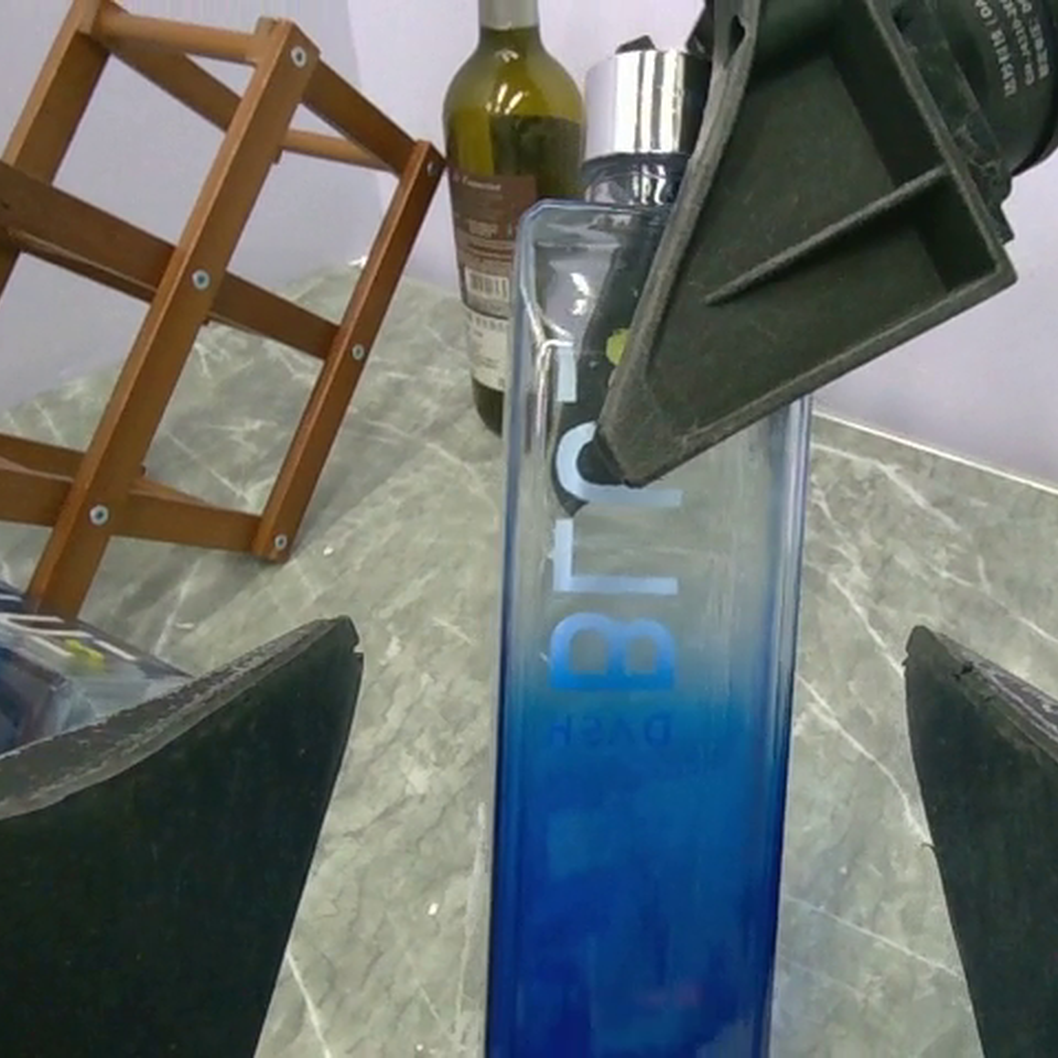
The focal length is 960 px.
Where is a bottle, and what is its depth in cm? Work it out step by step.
Location: (646, 571)
Opposite edges: (506, 551), (799, 561)
Span in pixels = √((799 − 506)² + (561 − 551)²) = 293 px
Actual span ≈ 6.0 cm
Depth = focal length × actual span ÷ span in pixels = 960 × 6.0 ÷ 293 = 19.7 cm
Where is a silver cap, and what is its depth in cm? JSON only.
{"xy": [646, 87], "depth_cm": 19.5}
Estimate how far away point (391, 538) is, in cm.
50.5
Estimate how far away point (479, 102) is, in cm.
46.5
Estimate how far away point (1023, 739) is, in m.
0.100
